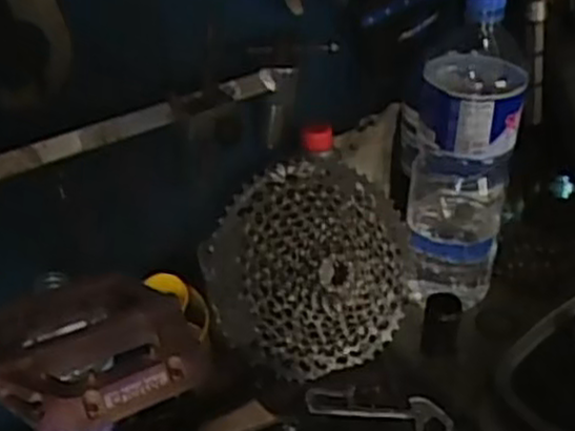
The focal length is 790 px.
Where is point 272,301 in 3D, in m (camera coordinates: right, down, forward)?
(-0.013, 0.075, 0.689)

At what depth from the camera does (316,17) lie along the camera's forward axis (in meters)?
0.754

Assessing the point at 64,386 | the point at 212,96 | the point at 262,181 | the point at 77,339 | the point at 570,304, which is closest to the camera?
the point at 64,386

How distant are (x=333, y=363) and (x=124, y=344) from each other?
14.33 inches

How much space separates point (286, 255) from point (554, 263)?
0.327 m

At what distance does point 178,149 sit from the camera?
65.5 cm

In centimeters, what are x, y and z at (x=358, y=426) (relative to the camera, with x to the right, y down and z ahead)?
(6.0, 17.8, 67.0)

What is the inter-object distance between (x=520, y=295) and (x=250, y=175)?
0.320 metres

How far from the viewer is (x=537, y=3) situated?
32.75 inches

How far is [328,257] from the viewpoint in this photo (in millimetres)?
683

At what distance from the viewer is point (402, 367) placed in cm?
73.3

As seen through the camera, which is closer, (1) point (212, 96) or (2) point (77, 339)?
(2) point (77, 339)

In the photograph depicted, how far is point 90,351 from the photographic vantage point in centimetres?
37.7

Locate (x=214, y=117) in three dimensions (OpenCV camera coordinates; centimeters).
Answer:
(-5.7, -7.7, 61.5)

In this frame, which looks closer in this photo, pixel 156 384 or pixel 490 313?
pixel 156 384

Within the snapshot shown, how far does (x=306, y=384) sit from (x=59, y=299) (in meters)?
0.347

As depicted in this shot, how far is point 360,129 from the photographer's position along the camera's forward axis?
81.4 cm

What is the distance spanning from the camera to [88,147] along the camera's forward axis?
0.572 meters

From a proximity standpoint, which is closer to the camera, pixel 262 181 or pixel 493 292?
pixel 262 181

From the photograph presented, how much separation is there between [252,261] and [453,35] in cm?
26.1

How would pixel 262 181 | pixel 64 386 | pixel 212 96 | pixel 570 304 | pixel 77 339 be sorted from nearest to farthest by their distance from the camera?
pixel 64 386 < pixel 77 339 < pixel 212 96 < pixel 262 181 < pixel 570 304

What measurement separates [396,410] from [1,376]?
0.417m

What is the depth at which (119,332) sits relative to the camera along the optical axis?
0.384 meters
